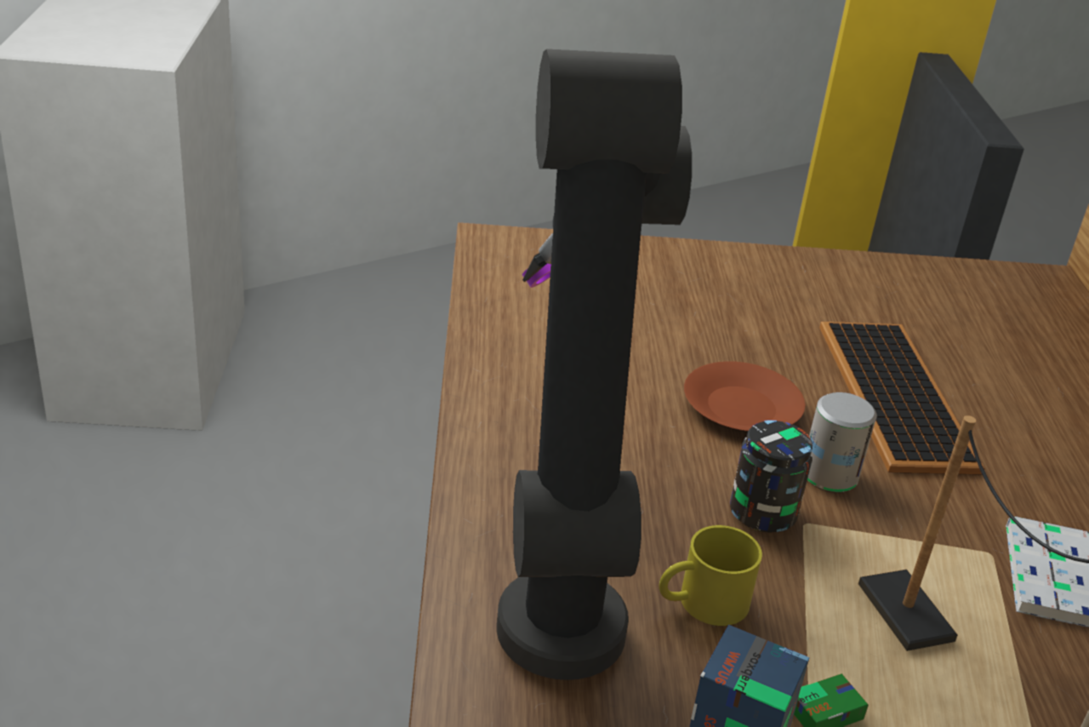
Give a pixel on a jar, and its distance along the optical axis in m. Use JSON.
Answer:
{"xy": [772, 476], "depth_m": 1.488}

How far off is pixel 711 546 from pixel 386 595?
4.585 feet

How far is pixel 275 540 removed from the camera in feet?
9.227

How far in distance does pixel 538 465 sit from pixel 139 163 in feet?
5.840

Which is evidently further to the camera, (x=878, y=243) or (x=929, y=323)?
(x=878, y=243)

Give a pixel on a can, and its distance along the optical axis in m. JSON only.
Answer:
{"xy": [840, 441], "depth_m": 1.571}

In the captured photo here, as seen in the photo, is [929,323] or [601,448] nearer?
[601,448]

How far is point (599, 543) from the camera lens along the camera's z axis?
1.237m

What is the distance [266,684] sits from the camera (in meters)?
2.468

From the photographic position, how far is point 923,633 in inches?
54.97

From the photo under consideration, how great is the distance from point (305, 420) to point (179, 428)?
1.009 ft

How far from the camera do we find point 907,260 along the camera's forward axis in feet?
7.150

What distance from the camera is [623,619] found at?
1347 mm

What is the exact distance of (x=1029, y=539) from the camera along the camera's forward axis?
5.073 feet

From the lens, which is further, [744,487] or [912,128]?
[912,128]

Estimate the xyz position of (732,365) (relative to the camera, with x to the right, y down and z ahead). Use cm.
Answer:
(26.9, 0.3, 181.2)

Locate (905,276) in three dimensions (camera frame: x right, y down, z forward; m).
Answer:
(0.607, -0.147, 2.129)

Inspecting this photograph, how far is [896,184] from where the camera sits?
3.018 metres

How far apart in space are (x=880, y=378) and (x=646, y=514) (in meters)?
0.484
